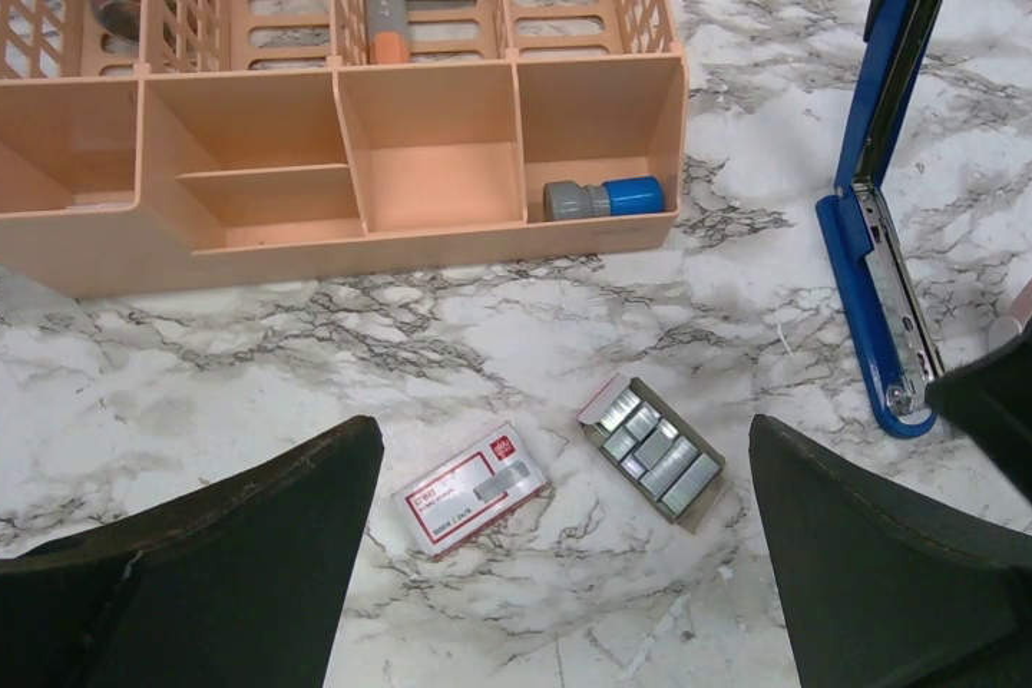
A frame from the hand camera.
the red-and-white box @ [488, 479] width, estimated (cm) = 3.7
the red-and-white box @ [488, 479] size along longest axis (cm) = 6.7
